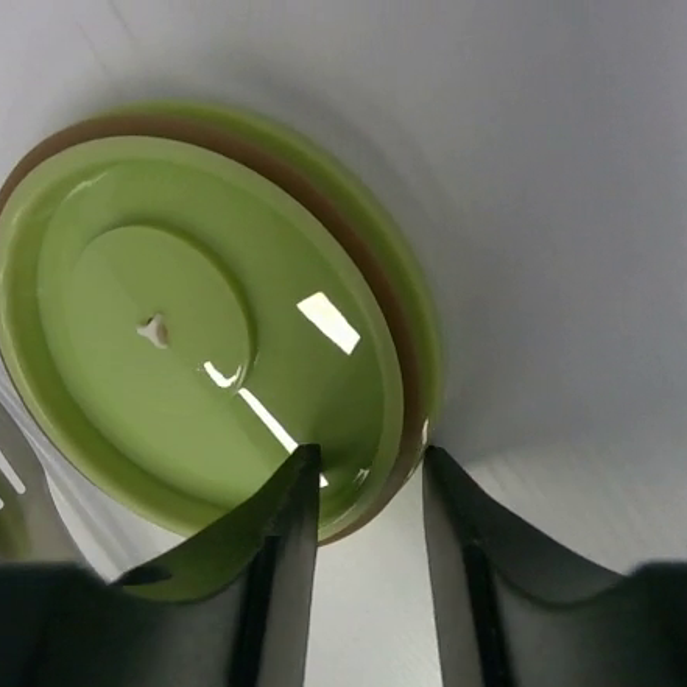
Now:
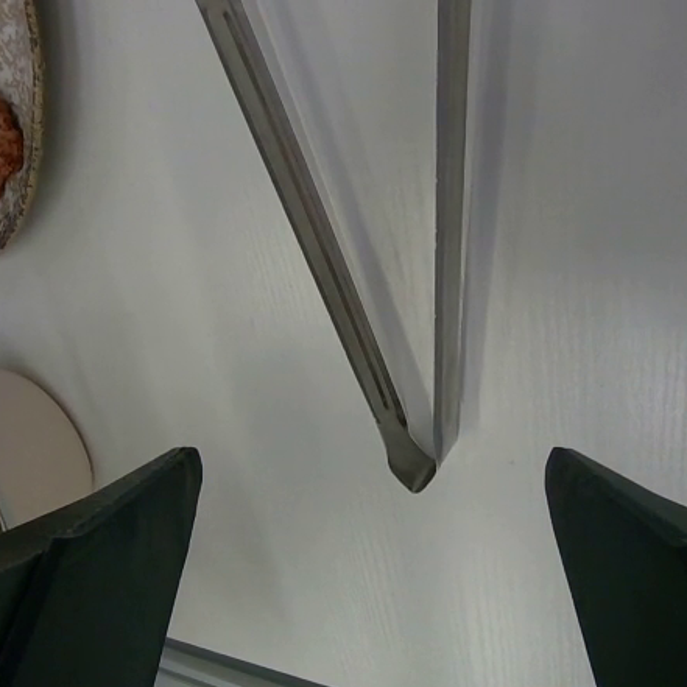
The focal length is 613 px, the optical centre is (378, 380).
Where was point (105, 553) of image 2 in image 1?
on the gripper
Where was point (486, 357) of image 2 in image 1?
out of view
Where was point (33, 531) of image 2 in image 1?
on the gripper
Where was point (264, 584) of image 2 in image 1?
out of view
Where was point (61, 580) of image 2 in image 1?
on the gripper
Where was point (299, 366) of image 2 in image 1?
out of view
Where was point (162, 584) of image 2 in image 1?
on the gripper
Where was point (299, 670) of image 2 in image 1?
out of view
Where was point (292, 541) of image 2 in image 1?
out of view
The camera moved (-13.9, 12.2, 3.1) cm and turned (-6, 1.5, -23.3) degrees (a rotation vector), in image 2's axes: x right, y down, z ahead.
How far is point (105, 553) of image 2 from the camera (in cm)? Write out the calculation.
Same point in image 1: it moves with the camera, so can't triangulate
Depth by eye ≈ 9.8 cm
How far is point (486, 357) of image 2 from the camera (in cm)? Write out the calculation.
Same point in image 1: out of view, so can't triangulate
Depth by eye ≈ 22.8 cm
